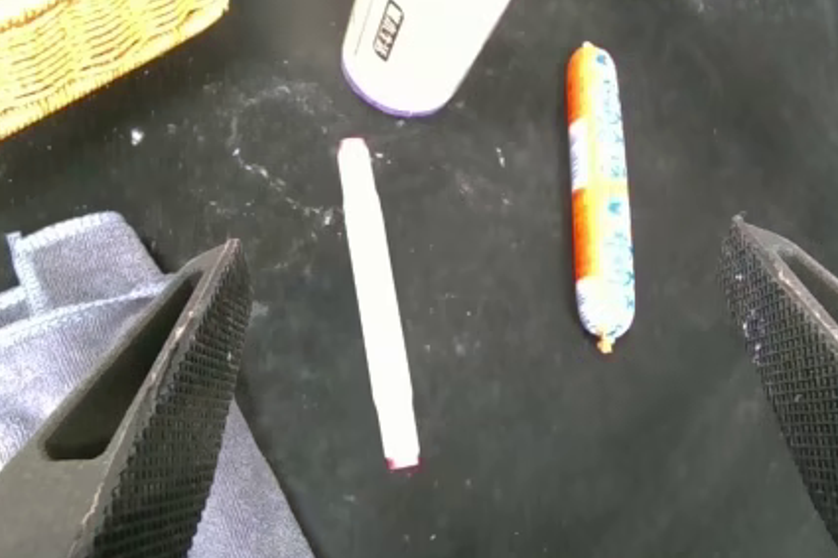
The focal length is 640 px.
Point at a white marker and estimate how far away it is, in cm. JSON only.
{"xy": [363, 217], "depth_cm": 29.7}
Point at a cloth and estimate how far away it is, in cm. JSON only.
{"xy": [26, 342], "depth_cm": 21.4}
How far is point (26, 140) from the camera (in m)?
0.268
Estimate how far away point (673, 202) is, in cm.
36.8
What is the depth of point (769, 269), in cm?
10.4
